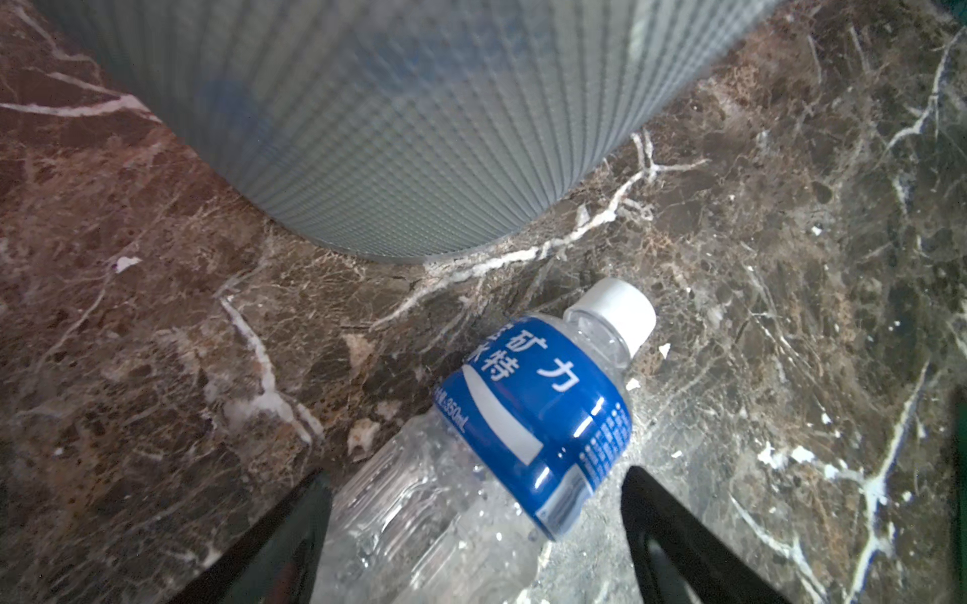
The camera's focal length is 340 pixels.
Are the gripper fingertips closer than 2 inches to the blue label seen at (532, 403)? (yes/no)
Yes.
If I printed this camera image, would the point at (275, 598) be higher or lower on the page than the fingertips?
Lower.
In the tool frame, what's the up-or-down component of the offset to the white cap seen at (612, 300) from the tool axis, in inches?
Up 0.9 inches.
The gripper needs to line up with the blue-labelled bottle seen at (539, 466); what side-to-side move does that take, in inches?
Right 0.8 inches.
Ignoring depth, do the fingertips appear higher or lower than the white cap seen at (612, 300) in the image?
Lower.
